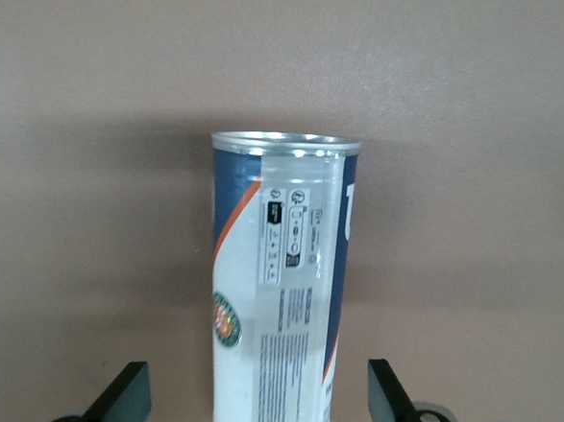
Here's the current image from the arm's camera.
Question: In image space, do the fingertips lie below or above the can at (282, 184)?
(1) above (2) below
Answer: 2

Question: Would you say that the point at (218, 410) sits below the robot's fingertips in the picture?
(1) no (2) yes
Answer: 2

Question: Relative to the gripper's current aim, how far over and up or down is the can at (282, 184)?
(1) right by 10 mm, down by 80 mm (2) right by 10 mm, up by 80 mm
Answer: 2

